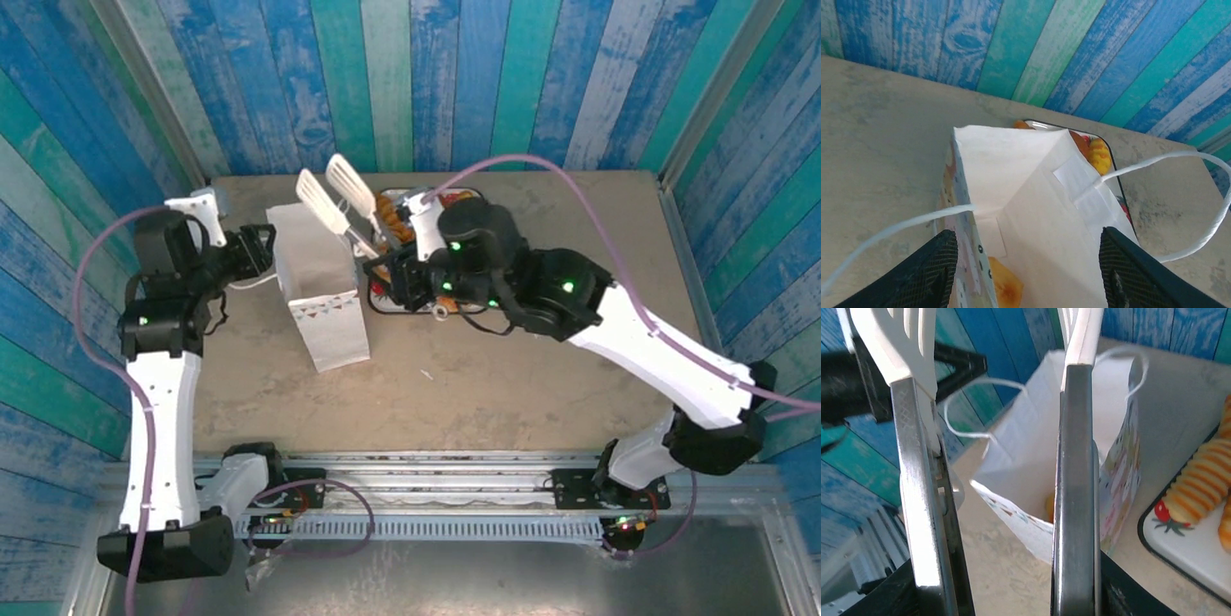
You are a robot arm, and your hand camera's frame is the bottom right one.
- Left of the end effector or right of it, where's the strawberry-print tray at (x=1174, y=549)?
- Right
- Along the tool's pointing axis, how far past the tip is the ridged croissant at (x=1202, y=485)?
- Approx. 27.5 cm
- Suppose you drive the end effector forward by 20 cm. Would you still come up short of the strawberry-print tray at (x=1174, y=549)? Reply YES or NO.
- YES
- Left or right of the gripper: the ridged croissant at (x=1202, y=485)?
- Right
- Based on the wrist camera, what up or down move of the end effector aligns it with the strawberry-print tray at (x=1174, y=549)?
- Down: 24.5 cm
